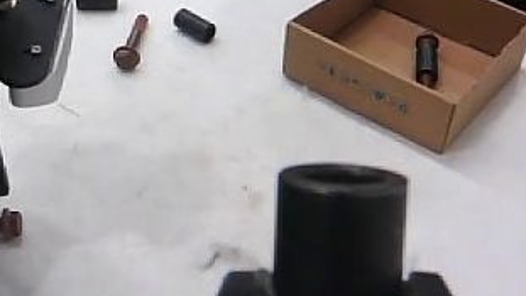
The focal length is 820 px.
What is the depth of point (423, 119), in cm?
60.7
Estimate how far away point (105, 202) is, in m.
0.55
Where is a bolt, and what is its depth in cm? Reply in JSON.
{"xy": [129, 43], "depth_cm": 66.3}
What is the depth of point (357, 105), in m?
0.64
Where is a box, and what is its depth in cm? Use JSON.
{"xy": [367, 70], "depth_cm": 61.1}
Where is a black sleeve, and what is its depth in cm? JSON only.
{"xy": [339, 220], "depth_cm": 10.7}
